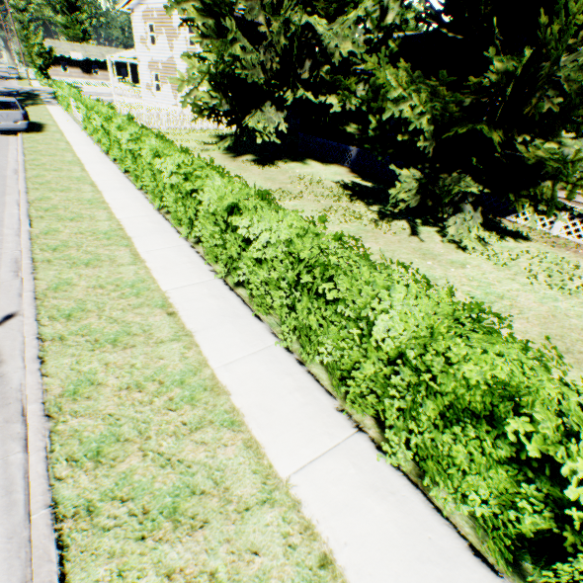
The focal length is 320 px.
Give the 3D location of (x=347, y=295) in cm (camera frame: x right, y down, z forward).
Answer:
(64, 5, 362)

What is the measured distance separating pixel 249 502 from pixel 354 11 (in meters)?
15.5

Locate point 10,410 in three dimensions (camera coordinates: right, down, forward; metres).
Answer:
(-3.37, 1.43, 3.75)

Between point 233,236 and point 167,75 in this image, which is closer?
point 233,236

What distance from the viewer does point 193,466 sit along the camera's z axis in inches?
131

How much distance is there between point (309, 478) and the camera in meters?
3.36

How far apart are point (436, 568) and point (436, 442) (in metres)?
1.03

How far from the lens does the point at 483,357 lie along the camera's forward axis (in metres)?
2.64

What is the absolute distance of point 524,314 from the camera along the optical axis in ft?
21.9

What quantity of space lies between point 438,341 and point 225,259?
4527mm

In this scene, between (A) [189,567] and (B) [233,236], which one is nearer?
(A) [189,567]

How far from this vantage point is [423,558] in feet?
9.49

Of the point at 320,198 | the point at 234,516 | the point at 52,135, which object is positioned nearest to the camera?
the point at 234,516

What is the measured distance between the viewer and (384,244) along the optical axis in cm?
906

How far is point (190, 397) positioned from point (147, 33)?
3483cm

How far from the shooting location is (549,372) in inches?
122

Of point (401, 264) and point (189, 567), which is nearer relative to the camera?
point (189, 567)

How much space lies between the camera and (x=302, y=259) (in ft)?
13.9

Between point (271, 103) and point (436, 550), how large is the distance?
16491 millimetres

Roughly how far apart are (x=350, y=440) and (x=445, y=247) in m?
7.37

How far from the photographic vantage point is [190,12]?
41.1ft

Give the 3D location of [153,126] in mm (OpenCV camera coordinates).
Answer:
(-9987, -11920, 22572)

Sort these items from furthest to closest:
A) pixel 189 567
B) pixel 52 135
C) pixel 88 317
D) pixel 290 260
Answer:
pixel 52 135
pixel 88 317
pixel 290 260
pixel 189 567
